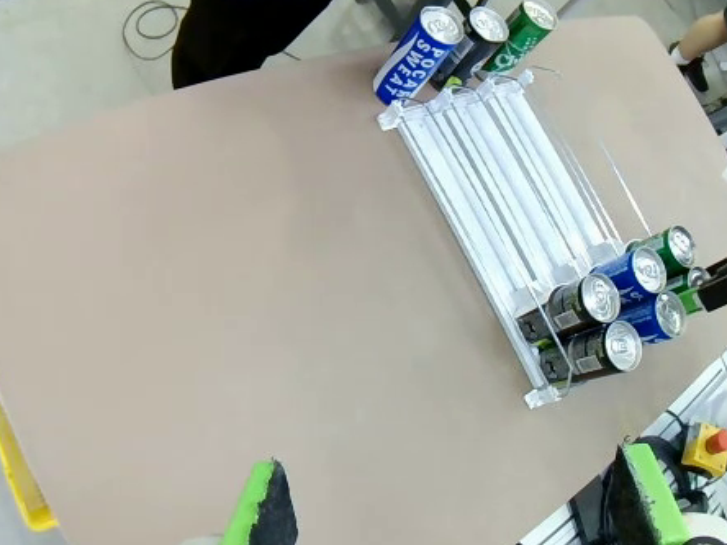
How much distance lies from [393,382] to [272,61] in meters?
1.367

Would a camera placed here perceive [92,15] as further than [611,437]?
Yes

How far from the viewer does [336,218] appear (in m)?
0.620

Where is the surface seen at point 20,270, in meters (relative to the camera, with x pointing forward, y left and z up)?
(0.486, 0.317, 0.005)

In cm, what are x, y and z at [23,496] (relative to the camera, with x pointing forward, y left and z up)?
(96.9, 67.0, -42.4)

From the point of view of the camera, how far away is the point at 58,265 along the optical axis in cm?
50.2

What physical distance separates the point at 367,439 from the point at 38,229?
1.233 ft

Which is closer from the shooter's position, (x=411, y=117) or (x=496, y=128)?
(x=411, y=117)

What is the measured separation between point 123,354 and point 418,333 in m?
0.296

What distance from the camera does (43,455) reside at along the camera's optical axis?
1.470 feet

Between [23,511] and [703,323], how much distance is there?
1.236 metres

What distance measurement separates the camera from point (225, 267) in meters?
0.561

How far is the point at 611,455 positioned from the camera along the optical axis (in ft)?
2.175

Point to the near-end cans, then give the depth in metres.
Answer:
(621, 311), 0.608 metres

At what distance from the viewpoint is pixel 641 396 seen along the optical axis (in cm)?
70.8

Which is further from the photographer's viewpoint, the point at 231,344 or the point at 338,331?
the point at 338,331

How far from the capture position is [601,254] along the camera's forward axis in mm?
737

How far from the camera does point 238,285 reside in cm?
56.1
